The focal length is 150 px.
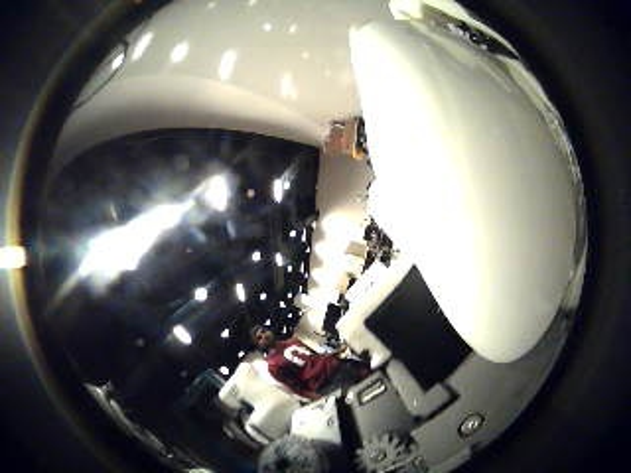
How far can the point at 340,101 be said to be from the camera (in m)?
1.18

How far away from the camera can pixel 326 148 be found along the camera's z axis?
186.7 cm

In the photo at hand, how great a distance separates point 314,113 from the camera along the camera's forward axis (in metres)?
1.59

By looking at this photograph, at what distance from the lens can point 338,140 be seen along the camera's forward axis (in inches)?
69.03

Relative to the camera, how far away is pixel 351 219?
492.1cm
